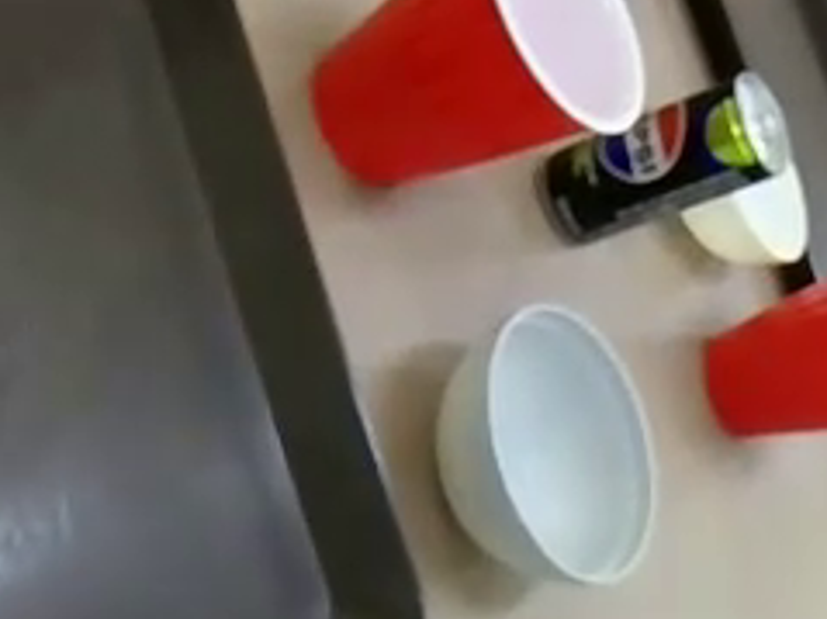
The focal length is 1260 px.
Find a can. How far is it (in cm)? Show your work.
Pixel: (690, 153)
Endpoints: (549, 211), (779, 115)
Apparent size = √((779 - 549)² + (211 - 115)²) = 249 px
True size ≈ 12.0 cm
Depth = focal length × true size / apparent size = 1260 × 12.0 / 249 = 60.7 cm
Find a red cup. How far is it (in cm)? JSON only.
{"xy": [506, 50], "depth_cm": 41.5}
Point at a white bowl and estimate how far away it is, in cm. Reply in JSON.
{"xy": [583, 503], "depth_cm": 54.2}
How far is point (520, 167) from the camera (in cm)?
58.8
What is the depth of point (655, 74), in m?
0.743
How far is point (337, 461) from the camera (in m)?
0.418
